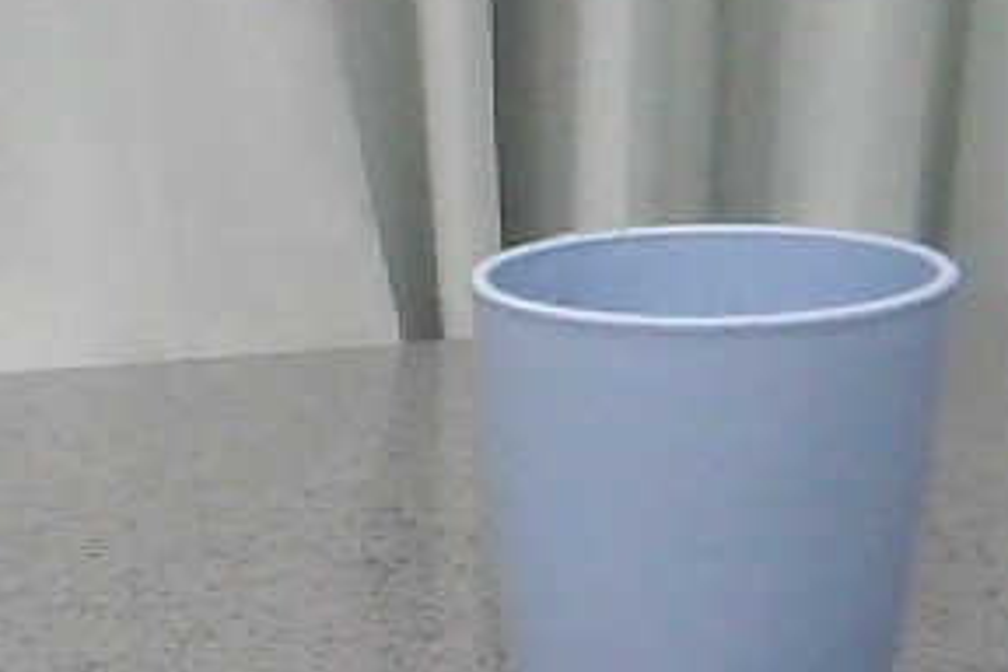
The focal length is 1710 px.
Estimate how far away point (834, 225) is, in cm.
70.4
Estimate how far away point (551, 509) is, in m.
0.278
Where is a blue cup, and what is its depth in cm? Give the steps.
Location: (708, 551)
Opposite edges: (498, 560), (911, 560)
Size in the image = 911 - 498 = 413 px
Actual size ≈ 6.7 cm
Depth = focal length · actual size / size in the image = 1710 · 6.7 / 413 = 27.7 cm
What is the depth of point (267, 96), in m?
0.652
